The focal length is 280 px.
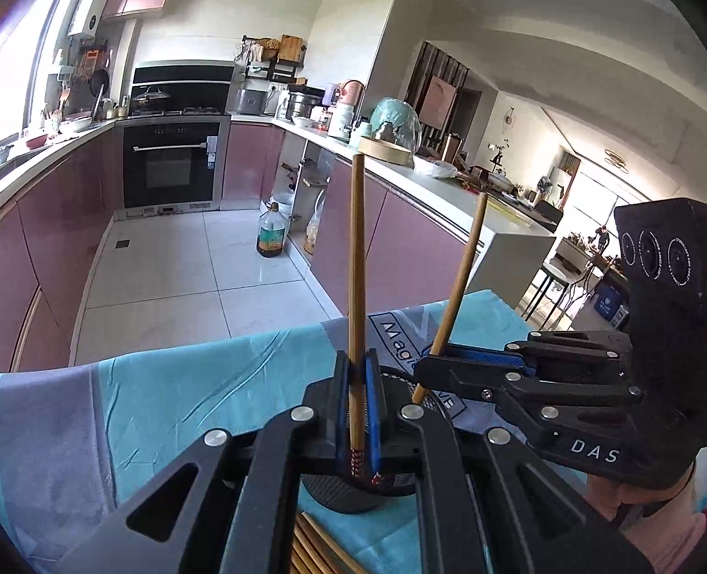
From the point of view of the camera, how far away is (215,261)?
5.091 ft

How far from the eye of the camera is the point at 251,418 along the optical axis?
0.229 m

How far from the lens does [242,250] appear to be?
171.3 cm

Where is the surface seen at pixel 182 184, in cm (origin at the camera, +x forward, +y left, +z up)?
(174.4, 129.4, 77.2)

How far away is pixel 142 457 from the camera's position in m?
0.156

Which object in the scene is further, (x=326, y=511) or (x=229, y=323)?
(x=229, y=323)

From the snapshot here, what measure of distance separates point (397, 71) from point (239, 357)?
69.97 inches

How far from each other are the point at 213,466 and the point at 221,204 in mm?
2339

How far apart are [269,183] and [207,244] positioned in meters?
0.698

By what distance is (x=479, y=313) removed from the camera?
483mm

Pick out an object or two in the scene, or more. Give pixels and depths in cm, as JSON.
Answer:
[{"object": "upright wooden chopstick", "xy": [355, 284], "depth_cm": 12.9}]

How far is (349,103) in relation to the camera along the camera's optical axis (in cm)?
137.5

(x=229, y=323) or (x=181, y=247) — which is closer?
(x=229, y=323)

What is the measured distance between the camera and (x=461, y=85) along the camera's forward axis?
9.415 feet

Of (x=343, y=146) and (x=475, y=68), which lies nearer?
(x=343, y=146)

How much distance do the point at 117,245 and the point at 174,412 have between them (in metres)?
1.891

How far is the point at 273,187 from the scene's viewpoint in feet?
6.395

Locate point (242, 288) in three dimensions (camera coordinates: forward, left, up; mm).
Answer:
(1441, 602, -6)
